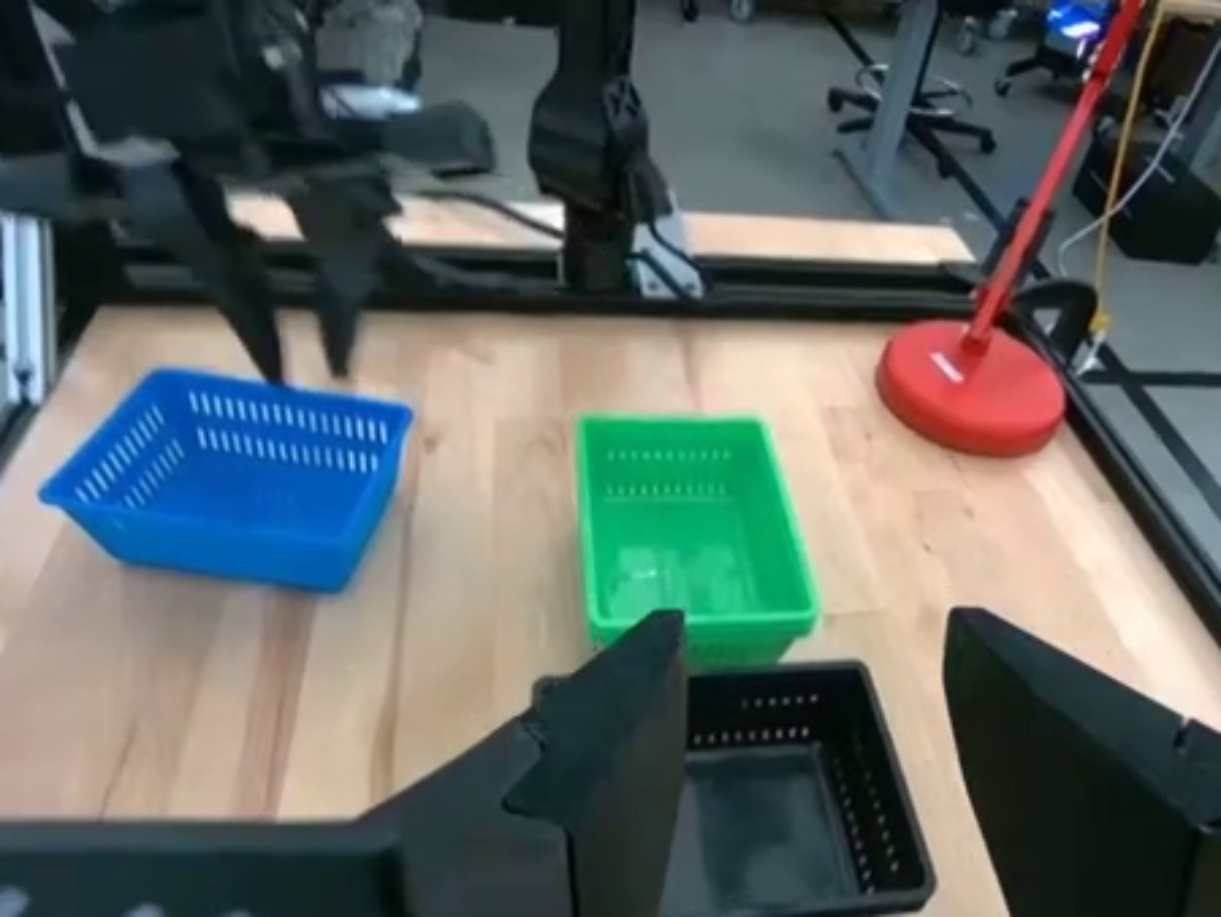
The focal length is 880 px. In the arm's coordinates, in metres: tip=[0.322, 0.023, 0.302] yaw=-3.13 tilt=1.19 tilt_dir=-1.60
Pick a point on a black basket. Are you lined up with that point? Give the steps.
Black basket: pixel (796, 828)
Going straight down, the gripper lands: below the picture
Offset right in the picture ≈ 0.047 m
Offset up in the picture ≈ 0.127 m
Picture right, in the arm's axes = (cos(yaw), sin(yaw)) = (cos(-3.13), sin(-3.13)) = (-1.000, -0.012)
Picture up, in the arm's axes = (-sin(yaw), cos(yaw)) = (0.012, -1.000)
Move = offset right × picture right + offset up × picture up = 0.047 × (-1.000, -0.012) + 0.127 × (0.012, -1.000) = (-0.045, -0.128) m
Target = tip + move = (0.322, 0.023) + (-0.045, -0.128) = (0.277, -0.105) m
Length of the move = √((-0.045)² + (-0.128)²) = 0.136 m
Lined up (within 0.02 m)? 0.136 ≥ 0.02, so no
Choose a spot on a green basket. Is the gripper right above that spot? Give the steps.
Green basket: pixel (693, 546)
Going straight down, the gripper lands: below the picture
Offset right in the picture ≈ -0.007 m
Offset up in the picture ≈ 0.300 m
Picture right, in the arm's axes = (cos(yaw), sin(yaw)) = (cos(-3.13), sin(-3.13)) = (-1.000, -0.012)
Picture up, in the arm's axes = (-sin(yaw), cos(yaw)) = (0.012, -1.000)
Move = offset right × picture right + offset up × picture up = -0.007 × (-1.000, -0.012) + 0.300 × (0.012, -1.000) = (0.011, -0.300) m
Target = tip + move = (0.322, 0.023) + (0.011, -0.300) = (0.333, -0.277) m
Length of the move = √(0.011² + (-0.300)²) = 0.300 m
Lined up (within 0.02 m)? 0.300 ≥ 0.02, so no
